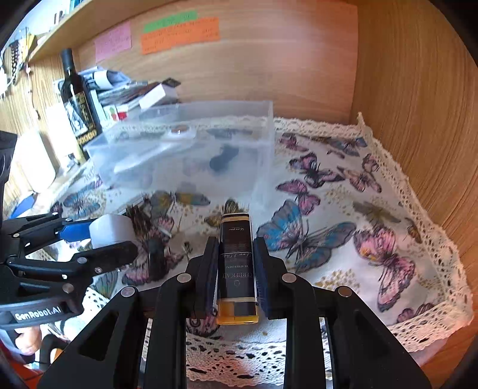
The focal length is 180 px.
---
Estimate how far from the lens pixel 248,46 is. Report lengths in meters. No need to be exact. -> Somewhere near 0.30 m.
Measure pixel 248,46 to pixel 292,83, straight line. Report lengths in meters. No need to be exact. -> They're about 0.13 m apart.
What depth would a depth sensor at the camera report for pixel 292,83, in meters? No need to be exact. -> The camera is 0.34 m from pixel 292,83.
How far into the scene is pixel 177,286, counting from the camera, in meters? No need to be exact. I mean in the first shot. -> The camera is 0.07 m from pixel 177,286.
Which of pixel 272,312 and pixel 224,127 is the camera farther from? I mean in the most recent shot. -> Pixel 224,127 is more distant.
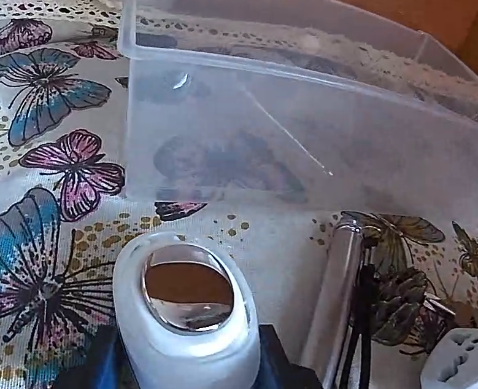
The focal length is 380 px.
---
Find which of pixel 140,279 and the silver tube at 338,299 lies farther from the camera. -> Farther: the silver tube at 338,299
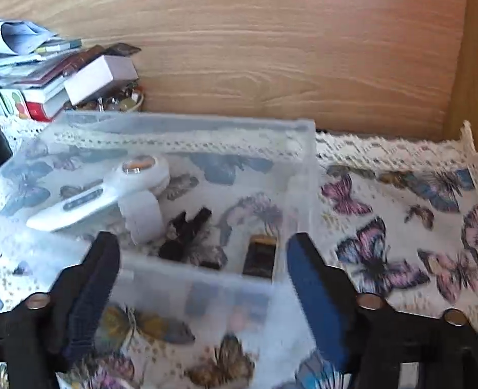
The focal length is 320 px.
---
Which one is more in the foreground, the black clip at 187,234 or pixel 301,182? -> I'd say the black clip at 187,234.
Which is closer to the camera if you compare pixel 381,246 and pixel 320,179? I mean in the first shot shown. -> Pixel 381,246 is in front.
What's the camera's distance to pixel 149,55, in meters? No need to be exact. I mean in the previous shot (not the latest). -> The depth is 0.11 m.
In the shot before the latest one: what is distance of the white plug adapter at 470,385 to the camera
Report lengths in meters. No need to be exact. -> The white plug adapter at 470,385 sits about 0.10 m away.
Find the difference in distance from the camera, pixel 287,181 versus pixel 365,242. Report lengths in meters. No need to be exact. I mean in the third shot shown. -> Roughly 0.06 m farther from the camera.
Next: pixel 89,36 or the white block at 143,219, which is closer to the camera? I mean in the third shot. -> The white block at 143,219 is nearer.
